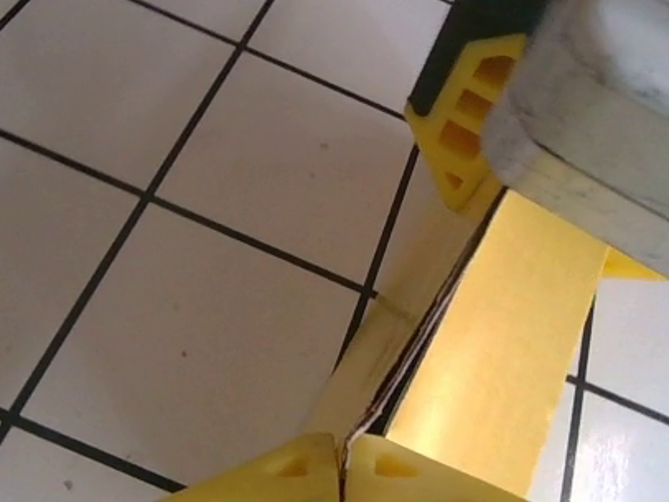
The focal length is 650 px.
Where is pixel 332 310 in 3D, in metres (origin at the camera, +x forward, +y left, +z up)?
(0.269, 0.001, -0.024)

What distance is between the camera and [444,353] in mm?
118

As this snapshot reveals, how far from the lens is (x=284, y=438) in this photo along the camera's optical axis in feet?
0.79

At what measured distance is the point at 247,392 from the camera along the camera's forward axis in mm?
245

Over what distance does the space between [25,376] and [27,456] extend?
0.03 m

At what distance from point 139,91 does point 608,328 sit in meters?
0.24

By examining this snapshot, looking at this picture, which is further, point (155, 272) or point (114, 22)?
point (114, 22)

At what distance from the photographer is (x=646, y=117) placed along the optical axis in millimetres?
61

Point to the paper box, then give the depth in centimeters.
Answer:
[503,311], 12.5 centimeters

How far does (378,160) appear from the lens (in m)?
0.31

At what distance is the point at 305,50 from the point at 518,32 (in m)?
0.22

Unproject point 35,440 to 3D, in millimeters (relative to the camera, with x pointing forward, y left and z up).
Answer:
(219, 101, -64)

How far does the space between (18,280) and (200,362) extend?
0.245 feet

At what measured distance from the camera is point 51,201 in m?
0.26

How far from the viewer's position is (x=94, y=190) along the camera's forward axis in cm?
26.7

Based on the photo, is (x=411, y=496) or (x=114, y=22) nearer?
(x=411, y=496)

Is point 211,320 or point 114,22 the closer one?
point 211,320

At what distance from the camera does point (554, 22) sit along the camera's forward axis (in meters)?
0.07
